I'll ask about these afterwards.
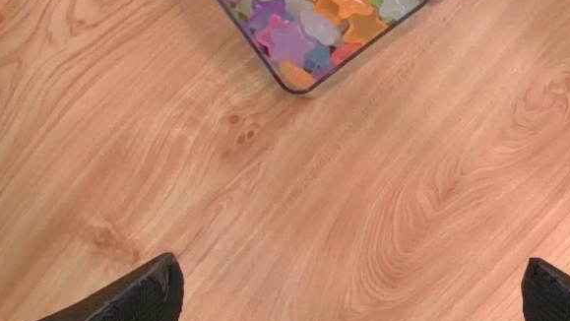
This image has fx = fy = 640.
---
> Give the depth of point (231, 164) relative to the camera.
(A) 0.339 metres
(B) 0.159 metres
A
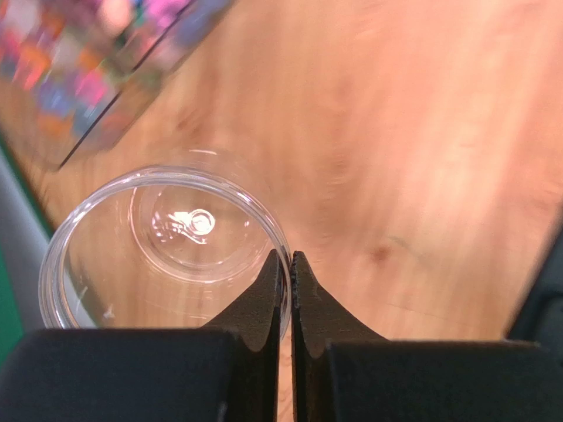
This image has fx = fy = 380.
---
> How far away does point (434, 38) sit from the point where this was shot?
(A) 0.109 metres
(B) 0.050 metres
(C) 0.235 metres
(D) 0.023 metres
C
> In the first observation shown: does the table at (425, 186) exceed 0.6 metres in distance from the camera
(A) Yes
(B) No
B
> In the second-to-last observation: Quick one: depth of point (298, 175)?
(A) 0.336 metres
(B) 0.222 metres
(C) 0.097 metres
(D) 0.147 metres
A
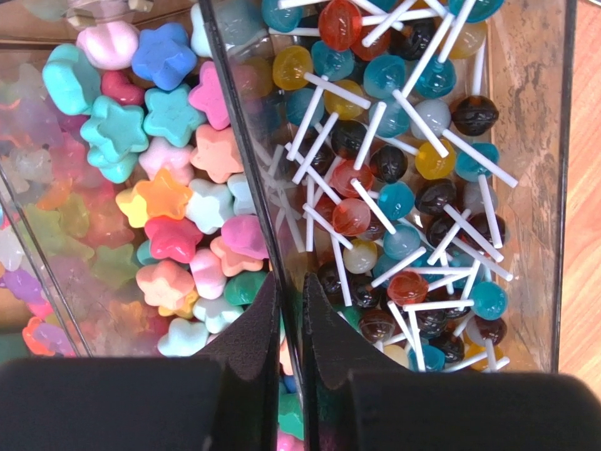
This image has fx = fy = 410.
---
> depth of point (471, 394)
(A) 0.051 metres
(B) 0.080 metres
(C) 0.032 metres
C
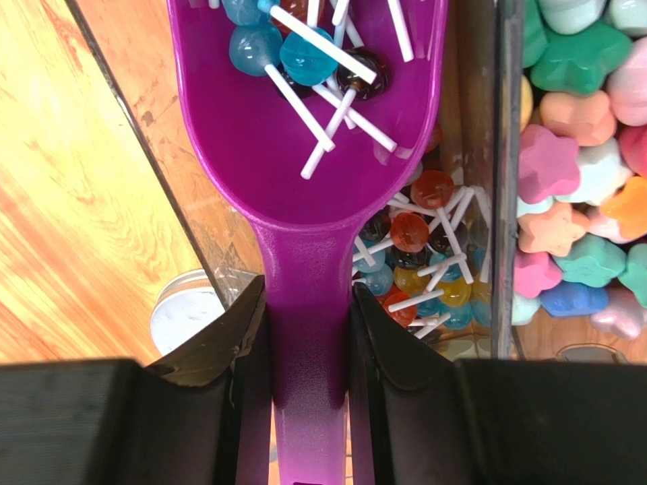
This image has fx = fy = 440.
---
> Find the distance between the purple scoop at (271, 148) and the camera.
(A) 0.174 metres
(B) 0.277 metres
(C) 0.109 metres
C
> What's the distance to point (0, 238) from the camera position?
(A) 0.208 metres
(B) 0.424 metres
A
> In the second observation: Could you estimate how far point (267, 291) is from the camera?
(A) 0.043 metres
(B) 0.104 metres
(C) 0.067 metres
B
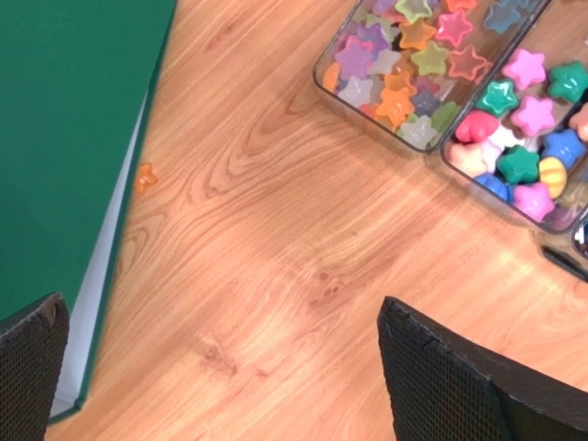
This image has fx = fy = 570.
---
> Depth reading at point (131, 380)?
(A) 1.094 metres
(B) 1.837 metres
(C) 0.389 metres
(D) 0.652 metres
C
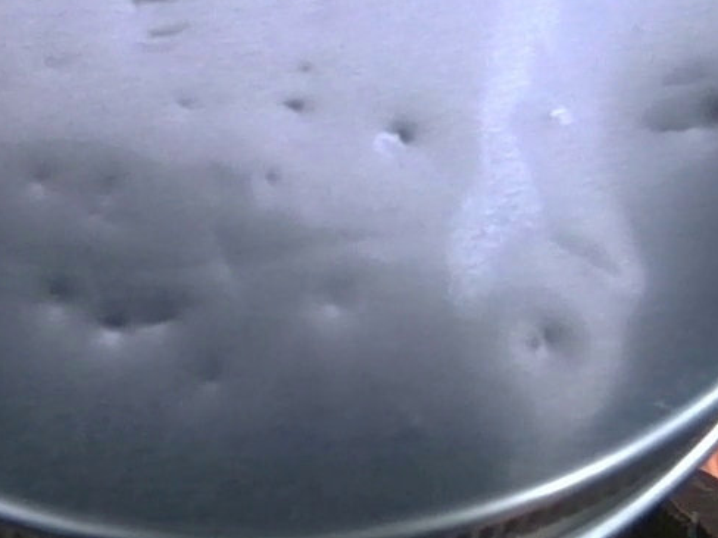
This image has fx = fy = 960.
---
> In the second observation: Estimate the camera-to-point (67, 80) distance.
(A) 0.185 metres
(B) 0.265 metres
B
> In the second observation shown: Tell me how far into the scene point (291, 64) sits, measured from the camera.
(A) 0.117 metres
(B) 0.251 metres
B
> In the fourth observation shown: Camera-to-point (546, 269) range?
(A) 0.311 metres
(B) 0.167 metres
B
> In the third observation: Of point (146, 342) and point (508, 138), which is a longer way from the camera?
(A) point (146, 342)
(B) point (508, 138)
A
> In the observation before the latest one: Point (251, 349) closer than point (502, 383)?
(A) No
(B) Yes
A
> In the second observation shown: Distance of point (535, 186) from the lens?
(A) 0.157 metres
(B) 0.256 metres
B
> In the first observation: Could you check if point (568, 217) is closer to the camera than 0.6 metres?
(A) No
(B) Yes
B
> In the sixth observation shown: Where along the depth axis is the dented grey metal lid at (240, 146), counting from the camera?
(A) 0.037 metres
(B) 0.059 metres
B
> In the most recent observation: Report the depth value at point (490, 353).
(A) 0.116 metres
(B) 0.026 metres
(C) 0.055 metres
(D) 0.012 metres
C
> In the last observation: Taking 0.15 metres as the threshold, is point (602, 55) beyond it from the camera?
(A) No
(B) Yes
A
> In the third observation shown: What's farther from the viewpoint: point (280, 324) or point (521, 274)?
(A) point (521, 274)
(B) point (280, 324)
A
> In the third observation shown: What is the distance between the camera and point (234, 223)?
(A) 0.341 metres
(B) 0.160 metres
B
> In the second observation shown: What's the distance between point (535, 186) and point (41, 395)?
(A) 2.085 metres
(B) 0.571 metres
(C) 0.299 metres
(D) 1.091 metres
C
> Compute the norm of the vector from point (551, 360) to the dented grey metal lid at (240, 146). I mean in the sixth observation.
0.023 metres
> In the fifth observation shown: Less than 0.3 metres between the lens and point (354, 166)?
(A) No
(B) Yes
A
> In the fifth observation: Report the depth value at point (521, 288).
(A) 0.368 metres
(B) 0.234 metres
A
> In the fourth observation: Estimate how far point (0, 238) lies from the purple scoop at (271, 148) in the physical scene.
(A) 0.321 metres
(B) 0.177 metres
B
